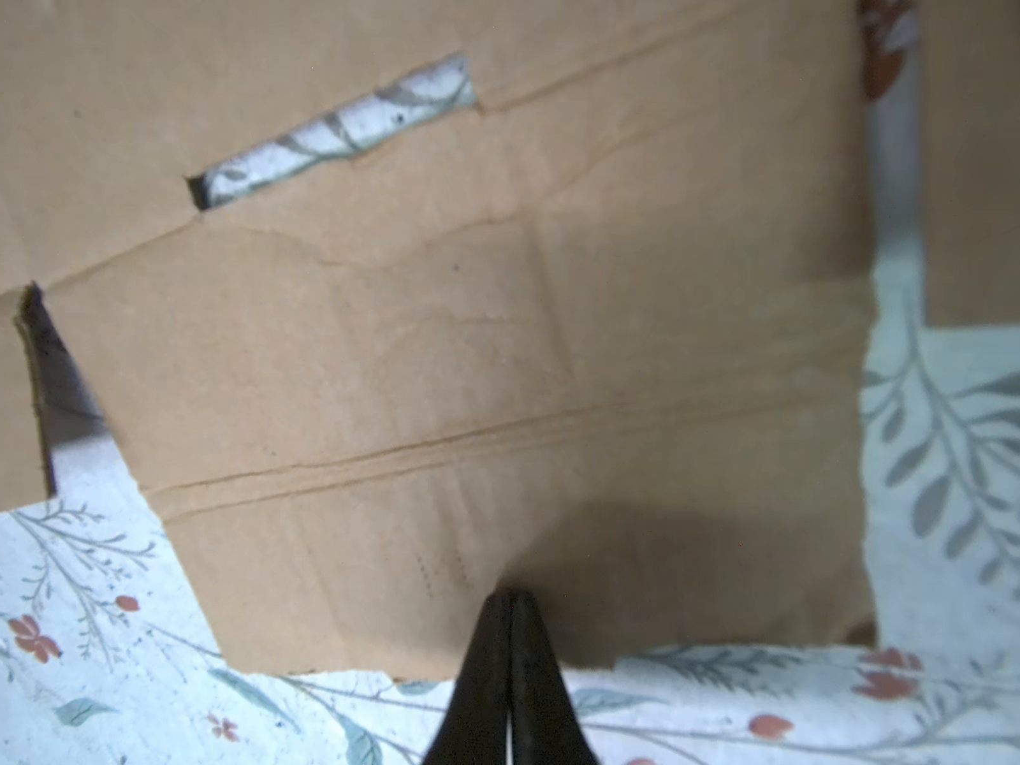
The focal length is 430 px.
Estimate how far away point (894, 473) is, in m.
0.072
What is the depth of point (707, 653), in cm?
8.9
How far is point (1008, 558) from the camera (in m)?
0.072
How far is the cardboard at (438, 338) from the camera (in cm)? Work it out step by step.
Physical span ≈ 16.5 cm
Edges: (62, 338), (865, 338)
Span in the image = 865 − 62 = 803 px
Distance from the camera = focal length × physical span / span in the image = 430 × 16.5 / 803 = 8.8 cm
